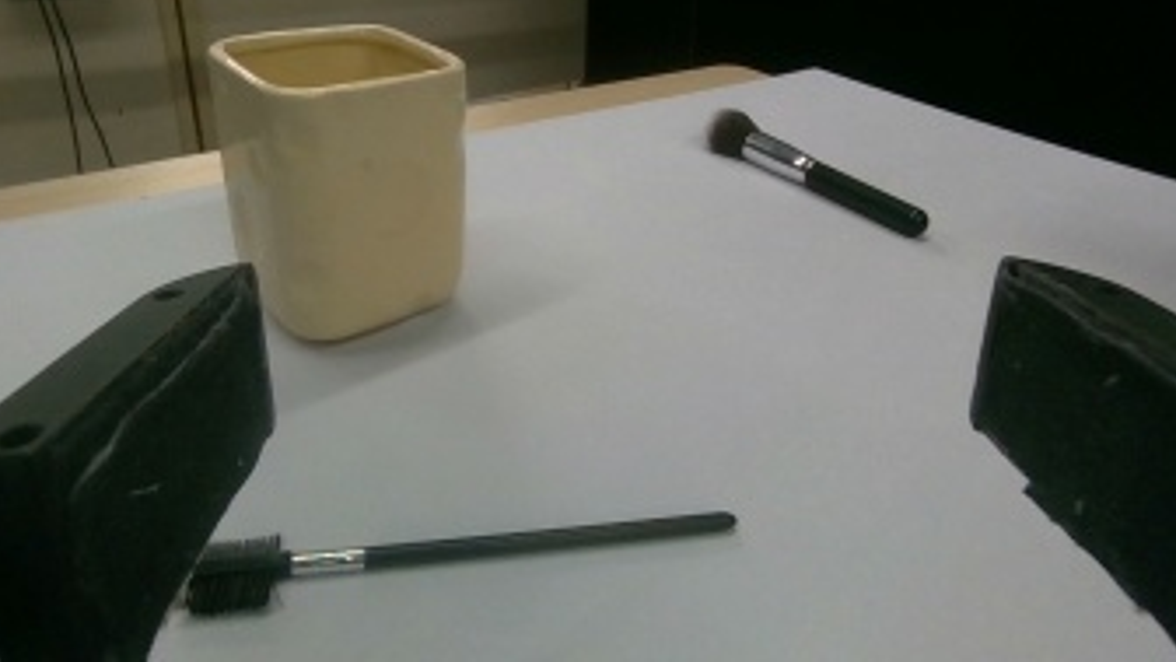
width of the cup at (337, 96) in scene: 0.094 m
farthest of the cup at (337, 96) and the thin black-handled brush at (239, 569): the cup
